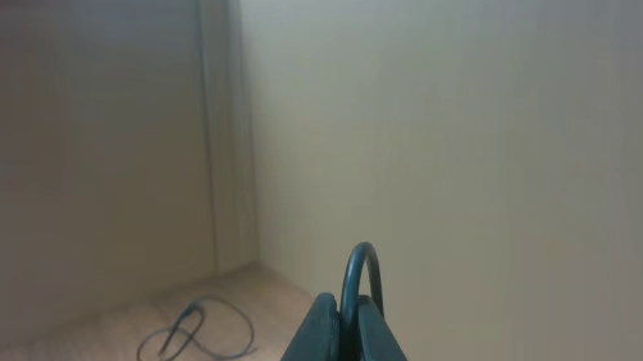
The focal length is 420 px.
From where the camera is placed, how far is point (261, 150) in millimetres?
942

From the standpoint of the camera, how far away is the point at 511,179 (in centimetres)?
47.2

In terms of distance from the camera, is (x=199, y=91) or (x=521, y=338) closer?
(x=521, y=338)

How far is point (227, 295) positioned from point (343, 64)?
579 millimetres

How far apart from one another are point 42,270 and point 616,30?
0.961 metres

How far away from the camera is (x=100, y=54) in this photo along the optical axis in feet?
2.582

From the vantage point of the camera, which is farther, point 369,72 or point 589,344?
point 369,72

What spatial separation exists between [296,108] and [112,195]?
1.339 ft

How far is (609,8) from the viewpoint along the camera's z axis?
0.353m

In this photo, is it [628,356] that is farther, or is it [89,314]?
[89,314]

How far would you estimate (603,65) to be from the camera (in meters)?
0.368

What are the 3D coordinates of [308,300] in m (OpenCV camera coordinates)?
(-0.027, 0.258, 0.915)

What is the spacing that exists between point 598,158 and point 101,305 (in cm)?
91.7

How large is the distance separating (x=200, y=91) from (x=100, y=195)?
289 millimetres

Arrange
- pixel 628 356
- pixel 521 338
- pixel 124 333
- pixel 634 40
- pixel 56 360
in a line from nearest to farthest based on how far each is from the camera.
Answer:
pixel 634 40, pixel 628 356, pixel 521 338, pixel 56 360, pixel 124 333

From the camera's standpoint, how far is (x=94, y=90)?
31.22 inches

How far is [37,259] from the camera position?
80.2cm

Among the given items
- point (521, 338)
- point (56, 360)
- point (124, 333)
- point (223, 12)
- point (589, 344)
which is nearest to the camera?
point (589, 344)

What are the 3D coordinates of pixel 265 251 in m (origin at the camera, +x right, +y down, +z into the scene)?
(-0.134, 0.172, 1.035)

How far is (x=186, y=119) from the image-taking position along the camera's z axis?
90.6cm

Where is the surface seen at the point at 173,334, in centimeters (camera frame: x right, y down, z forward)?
(-28.1, 29.5, 82.5)

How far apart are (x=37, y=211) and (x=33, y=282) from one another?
136mm

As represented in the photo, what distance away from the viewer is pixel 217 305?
35.86 inches
